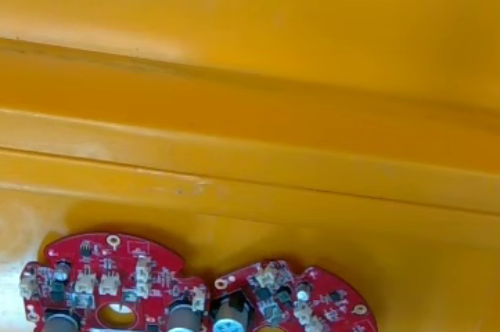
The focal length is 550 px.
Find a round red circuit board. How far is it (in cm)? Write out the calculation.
Location: (112, 288)
Endpoints: (20, 289), (207, 300)
Apparent size = sqrt((207 - 20)^2 + (300 - 289)^2) = 187 px
Actual size ≈ 8.8 cm
Distance from the camera = focal length * actual size / apparent size = 550 * 8.8 / 187 = 25.9 cm
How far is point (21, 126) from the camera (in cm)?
17.8
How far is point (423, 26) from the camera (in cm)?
23.6
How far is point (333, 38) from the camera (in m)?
0.24
